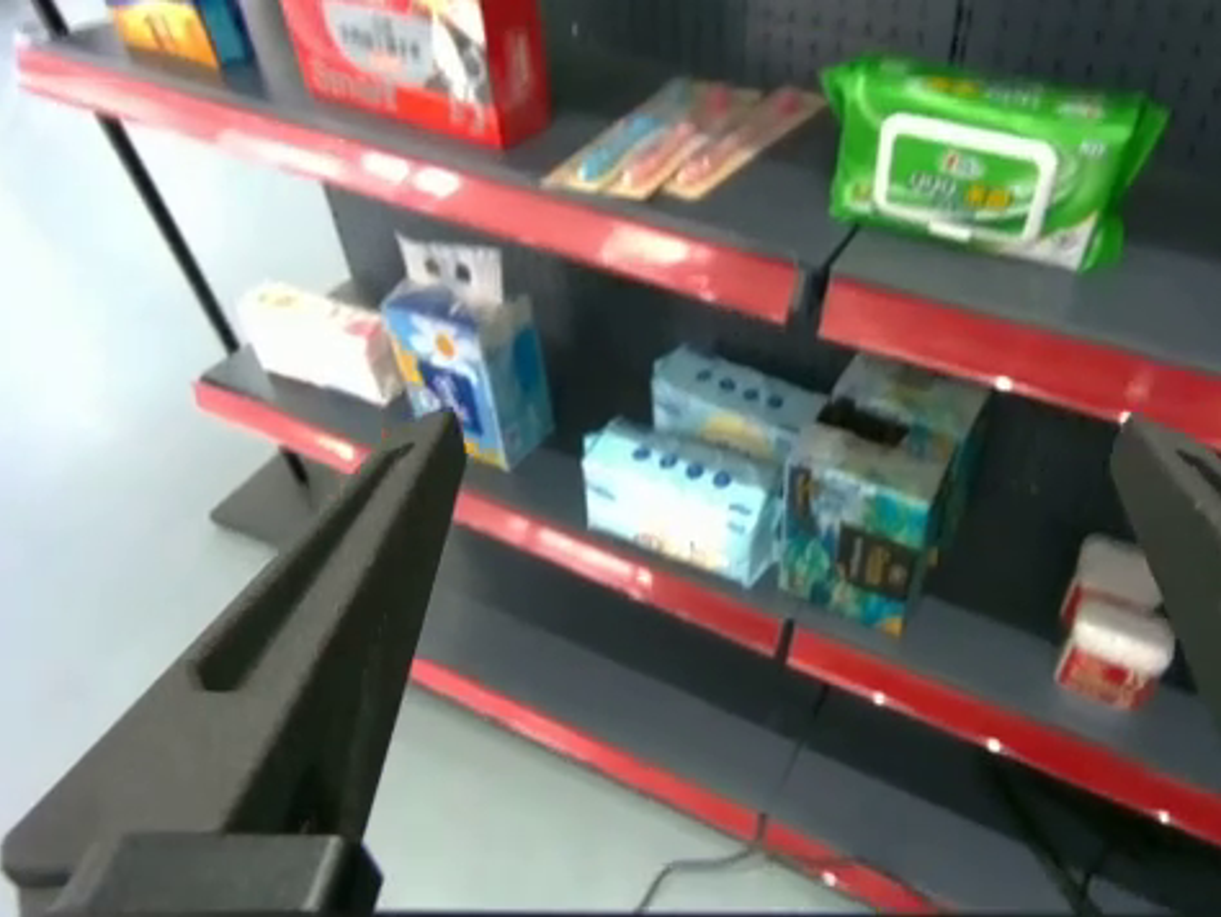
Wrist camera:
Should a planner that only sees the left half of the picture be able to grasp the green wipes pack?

no

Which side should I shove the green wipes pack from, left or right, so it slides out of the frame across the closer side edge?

left

